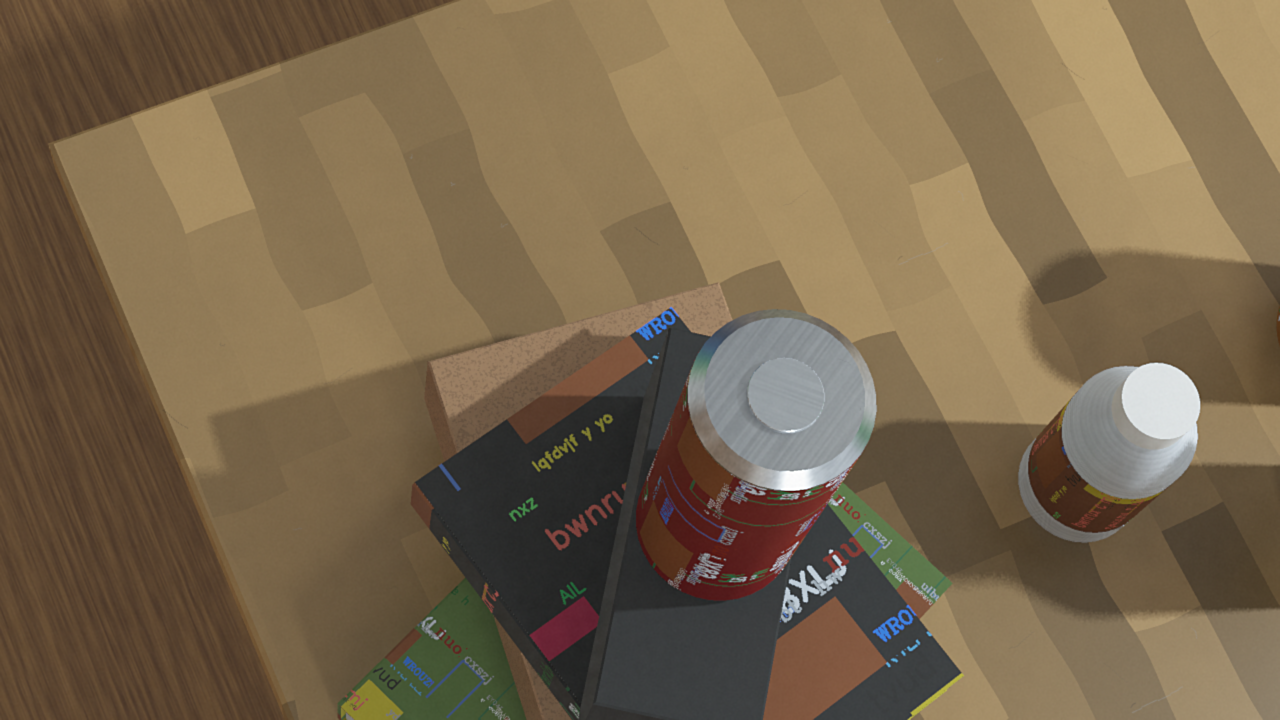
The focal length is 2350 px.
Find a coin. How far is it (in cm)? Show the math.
Position in the image: (785, 395)
Edges: (750, 378), (819, 412)
Span in the image = sqrt((819 - 750)**2 + (412 - 378)**2) = 77 px
Real span ~ 2.1 cm
Distance from the camera = focal length * real span / span in the image = 2350 * 2.1 / 77 = 64.1 cm
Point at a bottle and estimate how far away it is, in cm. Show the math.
Position in the image: (1110, 451)
Edges: (1067, 404), (1158, 495)
Span in the image = sqrt((1158 - 1067)**2 + (495 - 404)**2) = 129 px
Real span ~ 4.9 cm
Distance from the camera = focal length * real span / span in the image = 2350 * 4.9 / 129 = 89.3 cm
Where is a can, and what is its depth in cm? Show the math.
Position in the image: (744, 471)
Edges: (669, 422), (836, 490)
Span in the image = sqrt((836 - 669)**2 + (490 - 422)**2) = 180 px
Real span ~ 5.2 cm
Distance from the camera = focal length * real span / span in the image = 2350 * 5.2 / 180 = 67.9 cm
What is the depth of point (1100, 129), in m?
1.038
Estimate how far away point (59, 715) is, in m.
1.642
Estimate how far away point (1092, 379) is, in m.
0.914
